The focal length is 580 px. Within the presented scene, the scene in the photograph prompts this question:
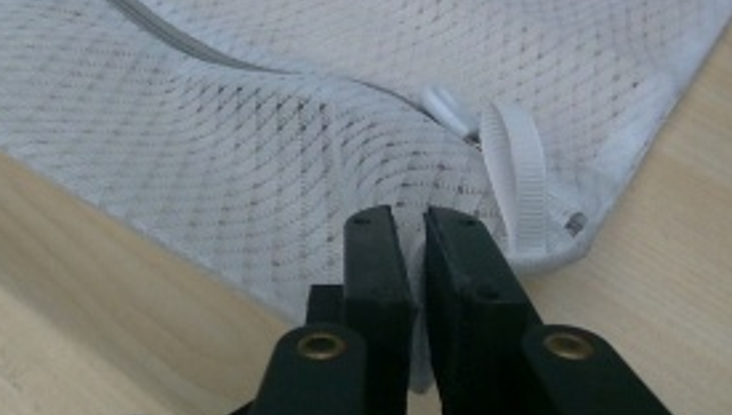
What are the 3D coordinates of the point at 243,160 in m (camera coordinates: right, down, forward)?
(-0.034, -0.013, 0.160)

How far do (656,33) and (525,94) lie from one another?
5.7cm

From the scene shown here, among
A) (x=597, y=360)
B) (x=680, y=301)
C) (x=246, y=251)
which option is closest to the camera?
(x=597, y=360)

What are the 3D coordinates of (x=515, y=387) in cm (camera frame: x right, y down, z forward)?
(1.9, 2.2, 7.2)

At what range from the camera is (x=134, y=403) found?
5.85 inches

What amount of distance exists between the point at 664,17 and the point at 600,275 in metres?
0.10

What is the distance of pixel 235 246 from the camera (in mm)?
145

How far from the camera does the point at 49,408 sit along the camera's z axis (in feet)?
0.49

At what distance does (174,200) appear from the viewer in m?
0.15

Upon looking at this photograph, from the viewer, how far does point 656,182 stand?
0.18 metres

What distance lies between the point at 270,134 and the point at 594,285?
0.337ft

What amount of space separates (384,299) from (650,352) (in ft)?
0.38

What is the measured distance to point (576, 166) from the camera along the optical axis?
180 mm

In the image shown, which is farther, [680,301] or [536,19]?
[536,19]

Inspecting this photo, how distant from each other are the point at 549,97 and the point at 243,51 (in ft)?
0.33

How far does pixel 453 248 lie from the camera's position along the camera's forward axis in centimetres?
8.5

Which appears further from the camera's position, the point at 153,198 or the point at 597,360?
the point at 153,198

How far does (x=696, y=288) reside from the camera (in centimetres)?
16.8

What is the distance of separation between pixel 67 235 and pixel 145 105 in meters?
0.04

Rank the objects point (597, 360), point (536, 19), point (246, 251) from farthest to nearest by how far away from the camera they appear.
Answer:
point (536, 19)
point (246, 251)
point (597, 360)

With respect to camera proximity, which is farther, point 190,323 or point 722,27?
point 722,27

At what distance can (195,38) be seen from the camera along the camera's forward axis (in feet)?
0.62

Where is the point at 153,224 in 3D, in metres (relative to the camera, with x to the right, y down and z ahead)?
(-0.060, 0.005, 0.163)
